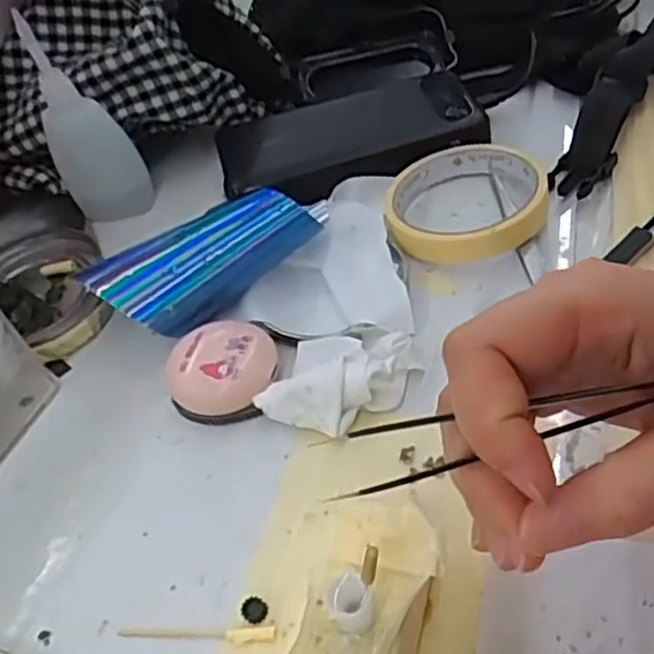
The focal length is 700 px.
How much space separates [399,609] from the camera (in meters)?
0.218

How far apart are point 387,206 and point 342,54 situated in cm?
17.2

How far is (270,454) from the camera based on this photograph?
31.1cm

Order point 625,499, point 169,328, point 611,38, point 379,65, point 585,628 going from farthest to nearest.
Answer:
point 379,65
point 611,38
point 169,328
point 585,628
point 625,499

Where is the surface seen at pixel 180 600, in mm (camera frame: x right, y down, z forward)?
(-53, 105, 276)

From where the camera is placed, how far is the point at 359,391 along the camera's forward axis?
0.997 ft

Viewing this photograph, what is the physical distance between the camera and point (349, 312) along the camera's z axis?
35.5 cm

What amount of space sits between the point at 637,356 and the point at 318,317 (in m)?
0.206

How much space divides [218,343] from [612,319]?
202 mm

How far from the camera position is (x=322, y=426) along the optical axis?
30.5cm

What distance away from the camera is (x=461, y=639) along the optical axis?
0.775 feet

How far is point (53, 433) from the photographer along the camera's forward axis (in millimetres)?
351

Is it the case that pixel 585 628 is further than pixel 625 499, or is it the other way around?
pixel 585 628

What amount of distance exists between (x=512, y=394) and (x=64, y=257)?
317 millimetres

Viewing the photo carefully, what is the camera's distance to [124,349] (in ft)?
1.226

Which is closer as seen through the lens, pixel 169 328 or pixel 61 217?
pixel 169 328

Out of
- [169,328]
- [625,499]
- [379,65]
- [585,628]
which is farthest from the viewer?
[379,65]

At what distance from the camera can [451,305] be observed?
34.9 centimetres

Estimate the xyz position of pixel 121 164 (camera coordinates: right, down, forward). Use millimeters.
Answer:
(-112, -91, 449)

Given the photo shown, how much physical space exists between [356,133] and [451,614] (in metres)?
0.286

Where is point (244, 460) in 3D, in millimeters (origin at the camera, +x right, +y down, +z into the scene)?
(-33, 59, 313)

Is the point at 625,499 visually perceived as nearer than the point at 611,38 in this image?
Yes
